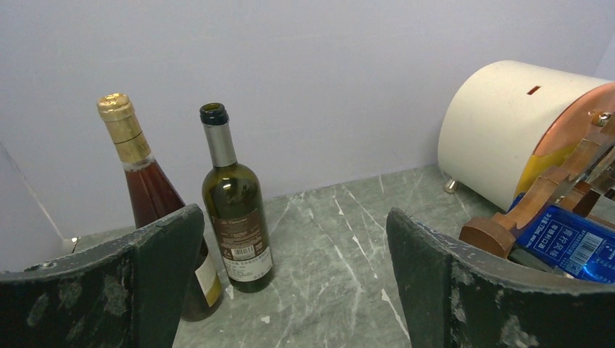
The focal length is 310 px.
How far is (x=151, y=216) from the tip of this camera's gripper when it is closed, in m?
0.251

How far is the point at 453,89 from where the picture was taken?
647mm

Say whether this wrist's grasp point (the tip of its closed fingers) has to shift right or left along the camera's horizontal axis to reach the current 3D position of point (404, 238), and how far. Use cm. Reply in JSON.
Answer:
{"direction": "right", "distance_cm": 4.4}

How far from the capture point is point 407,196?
25.51 inches

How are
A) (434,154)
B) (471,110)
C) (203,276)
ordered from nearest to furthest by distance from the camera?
1. (203,276)
2. (471,110)
3. (434,154)

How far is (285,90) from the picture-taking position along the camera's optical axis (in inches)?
22.04

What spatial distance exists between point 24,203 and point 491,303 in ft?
2.238

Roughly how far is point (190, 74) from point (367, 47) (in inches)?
12.09

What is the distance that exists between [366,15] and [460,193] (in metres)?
0.395

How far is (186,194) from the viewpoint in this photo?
2.047 ft

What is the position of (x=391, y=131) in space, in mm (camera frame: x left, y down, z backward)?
(-182, -95, -668)

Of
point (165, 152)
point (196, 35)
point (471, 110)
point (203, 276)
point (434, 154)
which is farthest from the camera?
point (434, 154)

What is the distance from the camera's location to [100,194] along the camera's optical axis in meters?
0.578

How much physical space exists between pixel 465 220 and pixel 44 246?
758mm

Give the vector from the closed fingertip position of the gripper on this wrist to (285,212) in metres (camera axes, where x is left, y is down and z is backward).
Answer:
(0.037, 0.055, -0.479)

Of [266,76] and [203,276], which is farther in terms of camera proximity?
[266,76]

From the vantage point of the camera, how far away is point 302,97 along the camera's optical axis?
57.6 cm

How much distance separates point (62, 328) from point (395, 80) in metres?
0.622

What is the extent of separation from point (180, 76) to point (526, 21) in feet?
2.151

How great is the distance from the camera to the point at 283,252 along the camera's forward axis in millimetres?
545

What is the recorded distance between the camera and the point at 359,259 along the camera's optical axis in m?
0.523

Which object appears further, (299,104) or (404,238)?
(299,104)

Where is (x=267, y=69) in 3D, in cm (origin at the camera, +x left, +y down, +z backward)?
(6.7, -18.2, -53.2)

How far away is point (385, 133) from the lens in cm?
66.7

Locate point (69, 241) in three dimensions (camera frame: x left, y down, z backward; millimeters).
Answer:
(462, 127, -602)

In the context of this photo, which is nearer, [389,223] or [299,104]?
[389,223]

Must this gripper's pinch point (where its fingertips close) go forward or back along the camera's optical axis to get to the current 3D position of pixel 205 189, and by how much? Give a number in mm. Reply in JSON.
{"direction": "forward", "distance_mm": 233}
